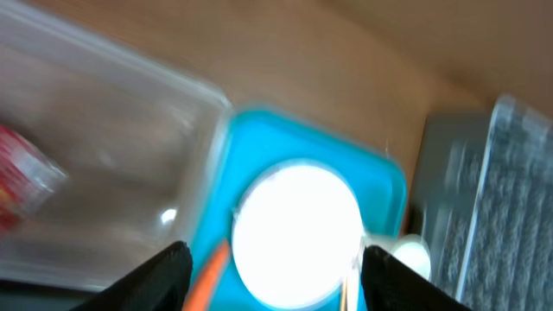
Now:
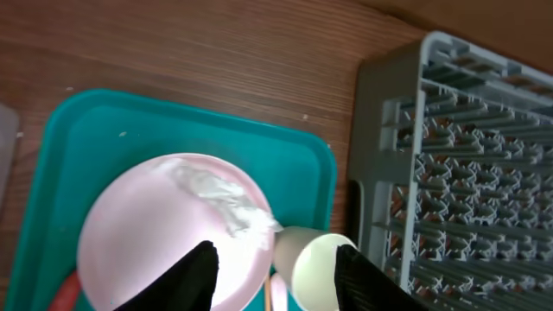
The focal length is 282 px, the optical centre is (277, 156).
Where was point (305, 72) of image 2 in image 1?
[390, 114]
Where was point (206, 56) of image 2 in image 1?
[325, 93]
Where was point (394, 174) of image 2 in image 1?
[457, 204]
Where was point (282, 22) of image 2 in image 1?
[380, 74]
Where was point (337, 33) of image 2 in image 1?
[416, 86]
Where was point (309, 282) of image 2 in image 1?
hidden
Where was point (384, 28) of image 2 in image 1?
[449, 86]
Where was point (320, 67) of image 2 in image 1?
[401, 112]
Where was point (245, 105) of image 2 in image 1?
[347, 134]
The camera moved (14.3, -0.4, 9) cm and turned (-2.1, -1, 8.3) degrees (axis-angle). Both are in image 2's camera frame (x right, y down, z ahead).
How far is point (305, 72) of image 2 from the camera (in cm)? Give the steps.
Match in image 1: (390, 114)
Lens distortion: small
With the camera's turn undone = (390, 114) rotated by (2.1, 1, -8.3) degrees = (388, 87)
Shift in x = 388 − 305 = 83 px
Pixels from centre = 388 − 277 = 111 px
Depth = (focal length × move right − pixels from centre × move ahead) ÷ shift = (282 × 14.3 − 111 × 9) ÷ 83 = (4032.6 − 999) ÷ 83 = 3033.6 ÷ 83 = 36.5 cm
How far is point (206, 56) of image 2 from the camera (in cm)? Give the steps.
Match in image 1: (325, 93)
Lens distortion: small
With the camera's turn undone = (325, 93) rotated by (2.1, 1, -8.3) degrees = (320, 75)
Shift in x = 320 − 206 = 114 px
Pixels from centre = 320 − 277 = 43 px
Depth = (focal length × move right − pixels from centre × move ahead) ÷ shift = (282 × 14.3 − 43 × 9) ÷ 114 = (4032.6 − 387) ÷ 114 = 3645.6 ÷ 114 = 32.0 cm
